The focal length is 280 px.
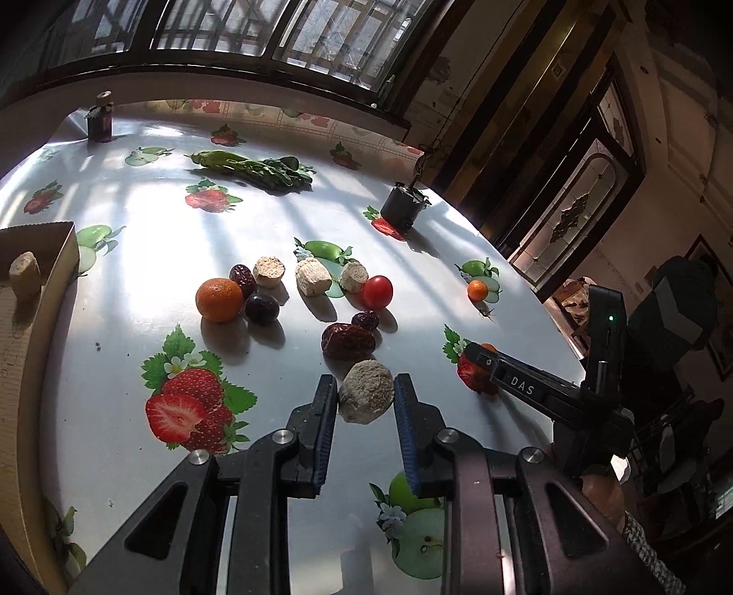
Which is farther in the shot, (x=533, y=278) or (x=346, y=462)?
(x=533, y=278)

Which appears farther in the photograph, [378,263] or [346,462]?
[378,263]

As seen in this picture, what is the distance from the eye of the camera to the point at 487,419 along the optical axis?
0.239 meters

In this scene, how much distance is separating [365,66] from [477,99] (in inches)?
23.46

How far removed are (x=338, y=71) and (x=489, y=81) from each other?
767 millimetres

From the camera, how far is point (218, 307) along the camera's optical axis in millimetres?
175

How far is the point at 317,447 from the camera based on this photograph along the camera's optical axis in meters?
0.077

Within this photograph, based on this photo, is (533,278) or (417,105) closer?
(417,105)

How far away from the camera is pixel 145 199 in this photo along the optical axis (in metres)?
0.235

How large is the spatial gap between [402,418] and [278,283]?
7.02 inches

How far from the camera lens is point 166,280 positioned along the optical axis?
189 mm

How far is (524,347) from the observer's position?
0.353 metres

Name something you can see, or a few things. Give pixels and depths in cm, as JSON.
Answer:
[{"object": "table", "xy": [137, 347], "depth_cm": 14.4}]

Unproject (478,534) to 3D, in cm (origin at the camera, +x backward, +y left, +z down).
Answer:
(-4.3, -2.4, 4.9)

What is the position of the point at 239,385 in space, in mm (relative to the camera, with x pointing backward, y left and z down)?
(-167, 83, 51)

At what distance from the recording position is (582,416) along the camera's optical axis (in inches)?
5.30

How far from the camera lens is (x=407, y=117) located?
117.0cm

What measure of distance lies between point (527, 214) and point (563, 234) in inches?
16.31
